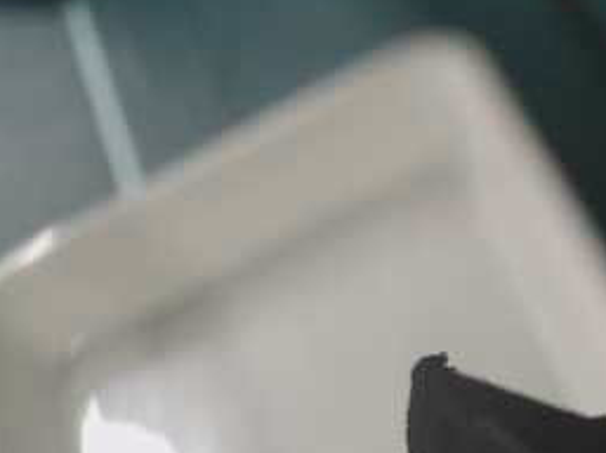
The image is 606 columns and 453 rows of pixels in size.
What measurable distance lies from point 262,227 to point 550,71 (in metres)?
0.12

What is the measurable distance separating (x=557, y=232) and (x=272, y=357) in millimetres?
113

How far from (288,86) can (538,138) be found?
0.12m

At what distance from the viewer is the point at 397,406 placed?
516 millimetres

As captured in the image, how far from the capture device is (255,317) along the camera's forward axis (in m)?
0.57

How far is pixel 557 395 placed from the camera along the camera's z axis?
1.628ft

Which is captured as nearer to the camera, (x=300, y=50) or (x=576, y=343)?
(x=576, y=343)

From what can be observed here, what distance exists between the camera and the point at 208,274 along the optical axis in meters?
0.59

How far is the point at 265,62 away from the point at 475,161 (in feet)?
0.45

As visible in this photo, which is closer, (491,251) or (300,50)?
(491,251)

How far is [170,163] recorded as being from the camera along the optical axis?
64.4 centimetres

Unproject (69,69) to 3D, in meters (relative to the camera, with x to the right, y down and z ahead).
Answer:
(-0.108, -0.073, 0.715)

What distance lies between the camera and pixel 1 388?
1.811ft

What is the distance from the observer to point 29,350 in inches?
22.77

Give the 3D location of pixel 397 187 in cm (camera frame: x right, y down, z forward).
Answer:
(3.5, -1.4, 58.0)

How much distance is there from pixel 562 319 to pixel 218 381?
0.411 ft

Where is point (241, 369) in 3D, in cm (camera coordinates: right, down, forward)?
(-2.2, 5.1, 55.3)

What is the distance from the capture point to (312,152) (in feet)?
1.88

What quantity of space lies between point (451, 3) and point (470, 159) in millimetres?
100

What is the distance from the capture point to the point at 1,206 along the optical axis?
67.0 centimetres

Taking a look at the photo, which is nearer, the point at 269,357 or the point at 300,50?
the point at 269,357
